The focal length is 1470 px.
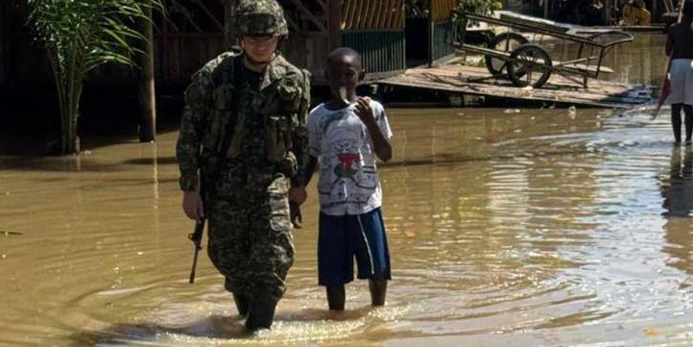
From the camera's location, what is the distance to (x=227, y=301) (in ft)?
26.9

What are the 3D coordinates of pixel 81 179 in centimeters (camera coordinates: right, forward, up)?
(-233, 1296, -5)

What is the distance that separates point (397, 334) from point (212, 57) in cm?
1038

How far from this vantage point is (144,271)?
358 inches

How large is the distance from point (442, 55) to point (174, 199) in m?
11.2

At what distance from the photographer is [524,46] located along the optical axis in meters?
19.9

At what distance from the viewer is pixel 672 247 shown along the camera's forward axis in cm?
963

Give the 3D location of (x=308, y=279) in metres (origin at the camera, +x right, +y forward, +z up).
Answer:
(-0.23, 8.83, -0.63)

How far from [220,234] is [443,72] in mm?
14019

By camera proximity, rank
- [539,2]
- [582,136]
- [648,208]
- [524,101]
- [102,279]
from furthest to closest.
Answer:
1. [539,2]
2. [524,101]
3. [582,136]
4. [648,208]
5. [102,279]

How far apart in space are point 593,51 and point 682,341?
21.2m

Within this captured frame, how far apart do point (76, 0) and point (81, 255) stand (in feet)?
16.3

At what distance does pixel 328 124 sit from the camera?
7.64 metres

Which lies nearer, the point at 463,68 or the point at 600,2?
the point at 463,68

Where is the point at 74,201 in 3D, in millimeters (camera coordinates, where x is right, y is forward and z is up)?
(-2172, 11768, -222)

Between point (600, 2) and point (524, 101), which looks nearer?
point (524, 101)

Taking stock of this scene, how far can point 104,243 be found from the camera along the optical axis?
9.99 m

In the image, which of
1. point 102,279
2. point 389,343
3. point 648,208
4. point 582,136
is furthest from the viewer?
point 582,136

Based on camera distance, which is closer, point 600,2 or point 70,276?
point 70,276

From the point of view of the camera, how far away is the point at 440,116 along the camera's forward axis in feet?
59.9

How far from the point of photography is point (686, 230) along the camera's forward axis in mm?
10284

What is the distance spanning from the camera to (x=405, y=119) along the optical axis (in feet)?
59.0

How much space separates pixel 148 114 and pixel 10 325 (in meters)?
7.96
